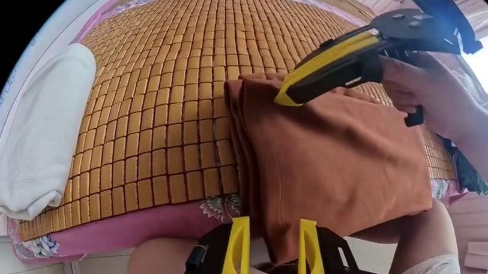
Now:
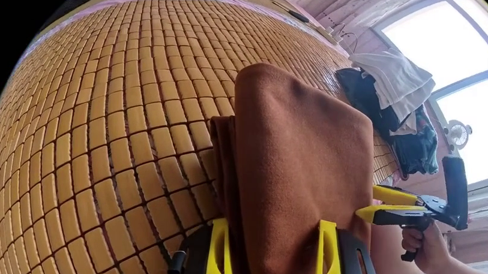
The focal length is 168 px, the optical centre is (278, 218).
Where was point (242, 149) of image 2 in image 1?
moved
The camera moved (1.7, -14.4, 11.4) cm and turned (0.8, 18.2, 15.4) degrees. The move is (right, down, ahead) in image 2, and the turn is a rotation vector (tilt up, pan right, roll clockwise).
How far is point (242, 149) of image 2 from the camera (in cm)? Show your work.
Same point in image 1: it moved, so can't triangulate
Depth ~ 10.0 cm
